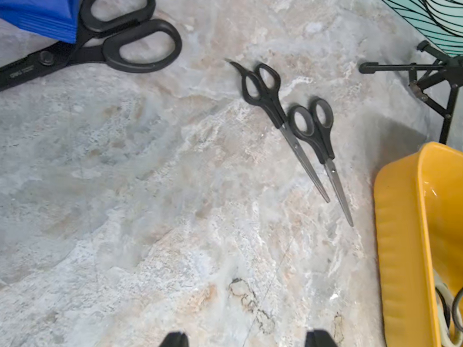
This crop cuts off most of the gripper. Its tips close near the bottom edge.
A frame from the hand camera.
left or right from the jaws to the dark-blue-handled scissors at [266, 99]:
right
gripper lateral delta to the yellow box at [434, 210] (inches):
right: 10.4
EE-frame delta to the small black-handled scissors at [126, 28] (inches):
left: 3.7, up: 3.3 and forward: 7.5
depth of the dark-blue-handled scissors at [266, 99] (inches):
11.4
EE vertical move in image to aim at the dark-blue-handled scissors at [266, 99]:
up
the yellow box forward offset from the gripper tips along the gripper's axis (inches):
11.3
